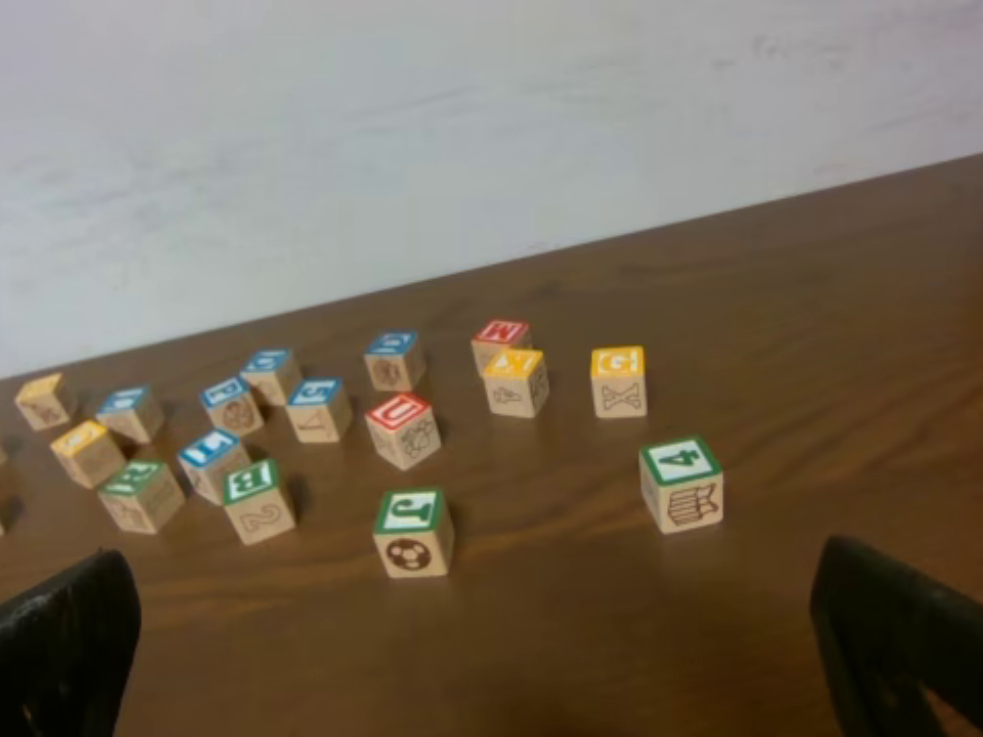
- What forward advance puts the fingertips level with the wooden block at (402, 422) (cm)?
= 26.3
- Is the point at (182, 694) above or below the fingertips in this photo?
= Below
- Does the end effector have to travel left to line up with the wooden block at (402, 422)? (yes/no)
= Yes
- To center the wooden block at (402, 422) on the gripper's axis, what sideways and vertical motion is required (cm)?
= 3.6 to the left, then 11.8 down
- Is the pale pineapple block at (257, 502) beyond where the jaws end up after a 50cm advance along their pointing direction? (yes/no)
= No
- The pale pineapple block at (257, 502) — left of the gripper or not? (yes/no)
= Yes
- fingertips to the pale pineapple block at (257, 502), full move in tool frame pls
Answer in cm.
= 11.2 to the left, then 14.4 down, then 22.1 forward
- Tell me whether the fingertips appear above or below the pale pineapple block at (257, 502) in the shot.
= Below
